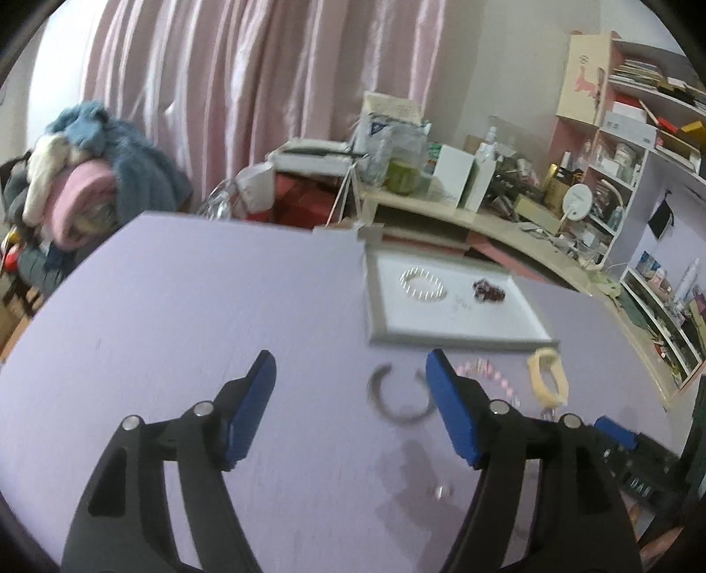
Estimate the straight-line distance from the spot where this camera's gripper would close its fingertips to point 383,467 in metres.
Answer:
0.131

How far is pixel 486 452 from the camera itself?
0.192 feet

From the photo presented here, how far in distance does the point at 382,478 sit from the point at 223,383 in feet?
0.540

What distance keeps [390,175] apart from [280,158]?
1.057 ft

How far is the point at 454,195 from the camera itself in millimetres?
806

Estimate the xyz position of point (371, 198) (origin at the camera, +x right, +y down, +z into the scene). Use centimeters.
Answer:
(5.3, -24.6, 71.5)

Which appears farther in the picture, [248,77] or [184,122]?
[184,122]

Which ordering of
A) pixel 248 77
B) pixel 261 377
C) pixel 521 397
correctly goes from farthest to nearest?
pixel 248 77 → pixel 521 397 → pixel 261 377

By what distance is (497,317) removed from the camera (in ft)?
1.233

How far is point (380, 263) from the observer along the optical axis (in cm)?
42.9

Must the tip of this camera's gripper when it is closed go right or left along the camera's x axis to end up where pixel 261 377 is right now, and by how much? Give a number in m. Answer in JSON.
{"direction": "left", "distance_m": 0.034}

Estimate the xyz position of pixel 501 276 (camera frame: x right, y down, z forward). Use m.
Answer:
(0.285, -0.023, 0.465)

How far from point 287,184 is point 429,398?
29.09 inches

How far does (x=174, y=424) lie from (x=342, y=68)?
3.704 ft

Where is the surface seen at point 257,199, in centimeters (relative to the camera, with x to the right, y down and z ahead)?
(-23.6, -22.3, 62.4)

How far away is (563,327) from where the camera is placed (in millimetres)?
393

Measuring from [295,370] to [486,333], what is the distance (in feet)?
0.853

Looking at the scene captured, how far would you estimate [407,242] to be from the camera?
0.830 meters

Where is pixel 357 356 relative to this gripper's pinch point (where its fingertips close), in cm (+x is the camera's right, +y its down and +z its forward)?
(0.5, 3.7, 14.9)

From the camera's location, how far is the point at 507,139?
922 millimetres

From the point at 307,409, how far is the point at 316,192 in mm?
728

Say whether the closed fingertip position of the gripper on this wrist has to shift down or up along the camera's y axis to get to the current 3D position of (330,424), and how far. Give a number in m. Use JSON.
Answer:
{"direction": "down", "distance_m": 0.083}

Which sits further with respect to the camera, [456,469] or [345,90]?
[345,90]

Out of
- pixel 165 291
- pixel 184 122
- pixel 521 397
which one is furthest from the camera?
pixel 184 122

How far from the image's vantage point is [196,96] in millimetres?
726

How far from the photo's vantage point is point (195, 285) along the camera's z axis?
0.312m

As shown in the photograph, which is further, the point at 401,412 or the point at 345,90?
the point at 345,90
